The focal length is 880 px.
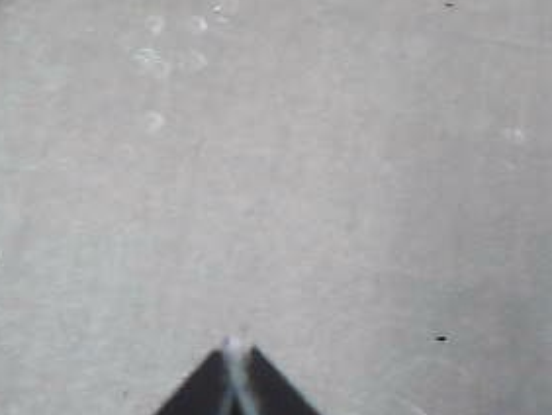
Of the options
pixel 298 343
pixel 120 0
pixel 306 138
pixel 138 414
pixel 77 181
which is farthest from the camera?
pixel 120 0

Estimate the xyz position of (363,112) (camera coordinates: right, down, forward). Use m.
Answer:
(0.054, -0.060, 0.554)

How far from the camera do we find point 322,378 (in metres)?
0.465

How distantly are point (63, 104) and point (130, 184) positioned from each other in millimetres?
70

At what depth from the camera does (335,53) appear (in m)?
0.576

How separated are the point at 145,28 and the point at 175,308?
196 millimetres

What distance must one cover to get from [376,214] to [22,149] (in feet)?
0.690

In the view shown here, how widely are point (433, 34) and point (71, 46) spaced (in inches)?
9.38

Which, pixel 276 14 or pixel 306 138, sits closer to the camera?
pixel 306 138

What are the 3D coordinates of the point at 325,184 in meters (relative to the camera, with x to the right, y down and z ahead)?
(0.030, -0.013, 0.524)

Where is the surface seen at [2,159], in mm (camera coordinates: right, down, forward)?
(-158, -28, 504)

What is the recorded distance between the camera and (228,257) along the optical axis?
0.493m

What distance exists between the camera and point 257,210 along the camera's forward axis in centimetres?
51.0

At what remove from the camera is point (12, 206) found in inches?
19.29

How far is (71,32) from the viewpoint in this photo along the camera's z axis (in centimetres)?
55.6

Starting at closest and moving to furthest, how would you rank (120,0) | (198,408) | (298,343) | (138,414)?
(198,408)
(138,414)
(298,343)
(120,0)

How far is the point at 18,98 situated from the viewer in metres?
0.526

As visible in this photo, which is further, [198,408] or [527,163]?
[527,163]

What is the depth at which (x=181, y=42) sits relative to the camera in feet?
1.851

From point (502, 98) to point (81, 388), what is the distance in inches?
12.58

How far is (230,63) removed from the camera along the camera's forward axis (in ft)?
1.841

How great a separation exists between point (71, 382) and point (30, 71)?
0.201 m
